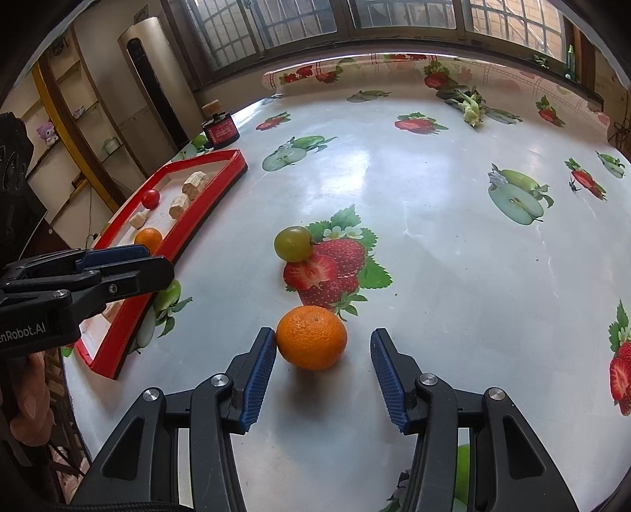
Is the orange near [312, 336] less than 8.4 cm wide? Answer: yes
In camera-relative terms, what left/right, up/down and forward/back movement carries the red tomato near [150, 199] to the position of the green tomato near [292, 244]? Answer: right 24.1 cm, then down 9.0 cm, then back 12.7 cm
The orange near [312, 336] is where the red-rimmed tray near [172, 177] has to end up. Which way does it move, left or right? Answer: right
In terms of distance from the camera, is the orange near [312, 336] closer or farther than the red tomato near [150, 199]? Answer: closer
To reach the red-rimmed tray near [172, 177], which is stationary, would the green tomato near [292, 244] move closer to the camera or farther from the camera? Answer: farther
Picture-wise, does getting the green tomato near [292, 244] to the orange near [312, 336] require moving it down or up? Answer: down
